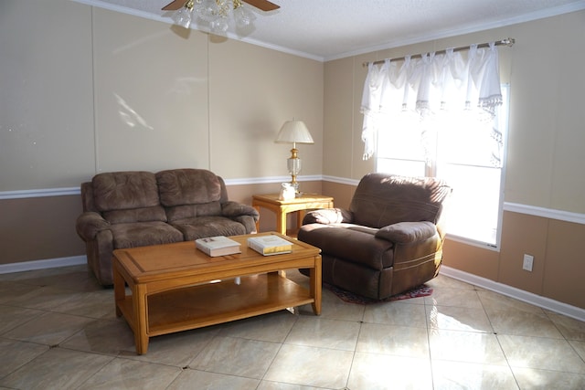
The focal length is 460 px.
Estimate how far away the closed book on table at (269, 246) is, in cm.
309.0
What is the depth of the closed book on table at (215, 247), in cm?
303.1
